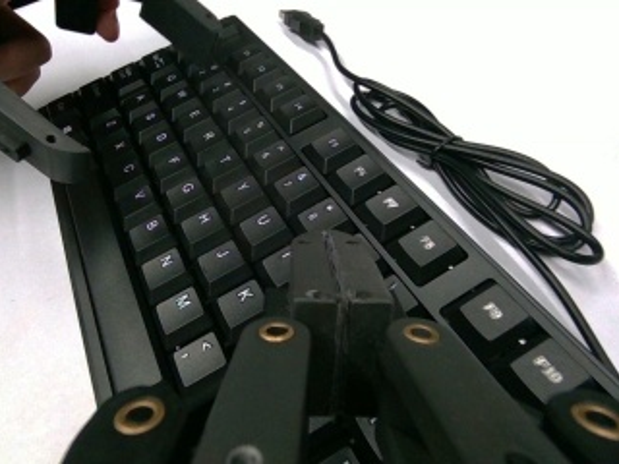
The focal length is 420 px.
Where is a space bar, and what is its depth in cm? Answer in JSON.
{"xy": [132, 364], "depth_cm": 13.5}
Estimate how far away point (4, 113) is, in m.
0.138
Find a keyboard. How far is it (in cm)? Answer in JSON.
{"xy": [238, 169], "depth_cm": 17.0}
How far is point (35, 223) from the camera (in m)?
0.201
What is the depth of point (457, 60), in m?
0.214
